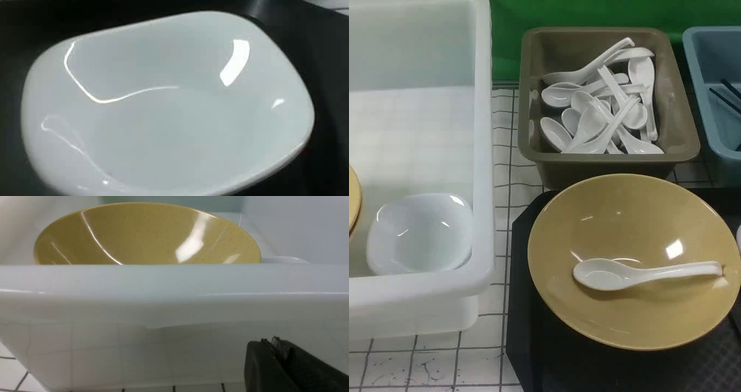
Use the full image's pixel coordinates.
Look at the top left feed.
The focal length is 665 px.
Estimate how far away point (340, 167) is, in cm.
27.0
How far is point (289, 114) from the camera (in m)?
0.287
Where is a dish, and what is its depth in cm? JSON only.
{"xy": [164, 111], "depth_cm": 33.2}
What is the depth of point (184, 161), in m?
0.304
